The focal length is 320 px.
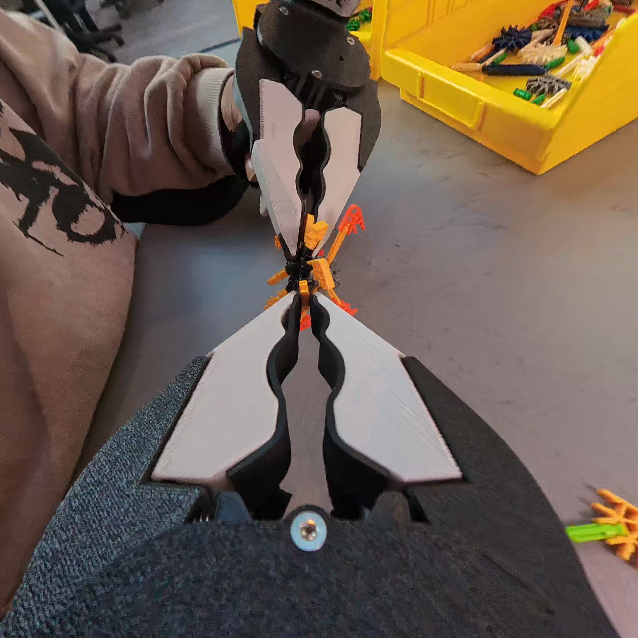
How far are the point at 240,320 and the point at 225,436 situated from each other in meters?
0.195

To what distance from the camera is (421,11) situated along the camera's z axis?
1.049 feet

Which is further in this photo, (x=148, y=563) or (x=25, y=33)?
(x=25, y=33)

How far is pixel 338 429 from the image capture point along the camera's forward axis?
0.073m

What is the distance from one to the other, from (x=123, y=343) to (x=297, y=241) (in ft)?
0.662

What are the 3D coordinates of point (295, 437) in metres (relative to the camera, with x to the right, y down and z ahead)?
(-0.016, 0.078, 0.202)

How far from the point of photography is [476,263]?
0.241 meters

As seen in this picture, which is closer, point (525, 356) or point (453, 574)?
point (453, 574)

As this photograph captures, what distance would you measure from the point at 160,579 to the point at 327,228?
0.146m

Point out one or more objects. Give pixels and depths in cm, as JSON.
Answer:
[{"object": "yellow plastic bin", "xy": [474, 113], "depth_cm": 26.9}]

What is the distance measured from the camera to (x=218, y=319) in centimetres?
26.4

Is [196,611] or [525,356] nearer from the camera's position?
[196,611]

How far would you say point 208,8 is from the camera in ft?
9.478

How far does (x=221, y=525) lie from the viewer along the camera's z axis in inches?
2.00

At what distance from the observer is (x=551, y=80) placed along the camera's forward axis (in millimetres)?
311

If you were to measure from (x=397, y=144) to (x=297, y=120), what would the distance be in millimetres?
187

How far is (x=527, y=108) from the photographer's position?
9.39 inches

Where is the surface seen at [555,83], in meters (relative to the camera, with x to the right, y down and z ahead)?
(0.218, -0.216, 0.308)
